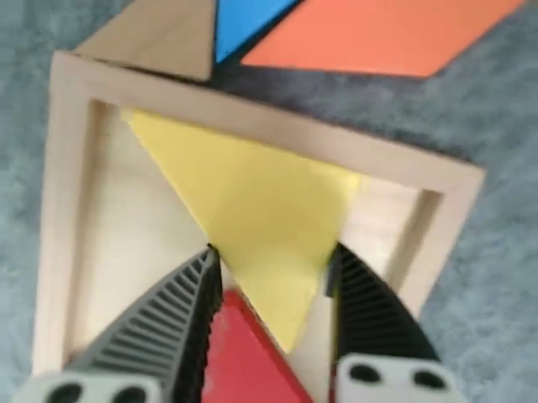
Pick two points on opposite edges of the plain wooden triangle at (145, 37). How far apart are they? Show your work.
Physical size ≈ 3.0 cm
Endpoints: (94, 34), (213, 41)
Size in pixels = √((213 − 94)² + (41 − 34)²) = 119 px
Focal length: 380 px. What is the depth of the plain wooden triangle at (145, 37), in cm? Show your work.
Distance = focal length × physical size / size in pixels = 380 × 3.0 / 119 = 9.6 cm
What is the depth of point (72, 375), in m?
0.07
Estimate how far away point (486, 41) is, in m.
0.10
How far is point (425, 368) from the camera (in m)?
0.07
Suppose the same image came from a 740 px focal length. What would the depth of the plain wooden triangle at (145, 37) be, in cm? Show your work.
Distance = focal length × physical size / size in pixels = 740 × 3.0 / 119 = 18.7 cm
